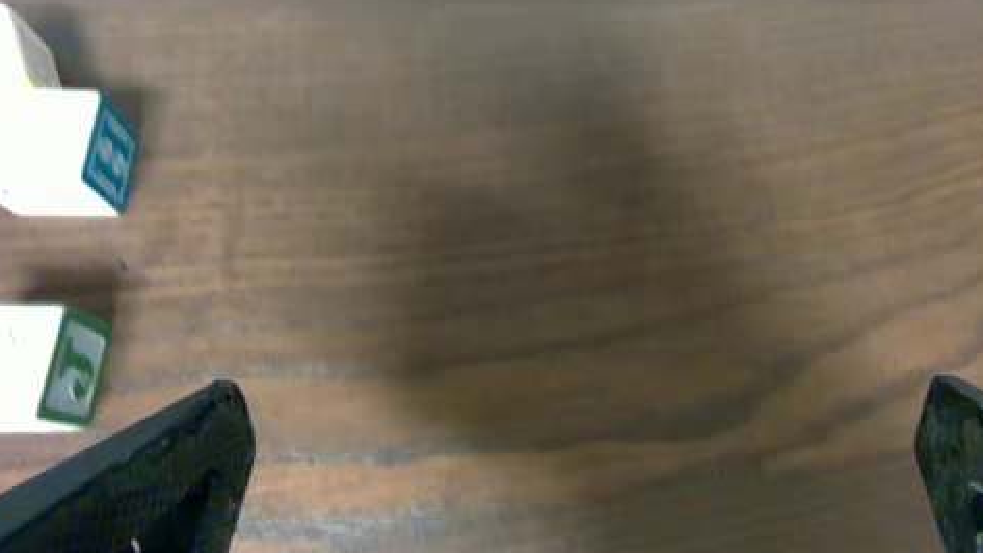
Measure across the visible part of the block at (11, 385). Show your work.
True span ≈ 3.3 cm
Edges: (11, 304), (11, 431)
Apparent span = 431 − 304 = 127 px
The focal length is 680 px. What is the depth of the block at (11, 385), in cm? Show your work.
Distance = focal length × true span ÷ apparent span = 680 × 3.3 ÷ 127 = 17.7 cm
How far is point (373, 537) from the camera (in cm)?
19.7
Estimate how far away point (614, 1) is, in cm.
29.1
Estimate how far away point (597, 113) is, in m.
0.268
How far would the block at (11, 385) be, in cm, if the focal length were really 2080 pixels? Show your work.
Distance = focal length × true span ÷ apparent span = 2080 × 3.3 ÷ 127 = 54.0 cm
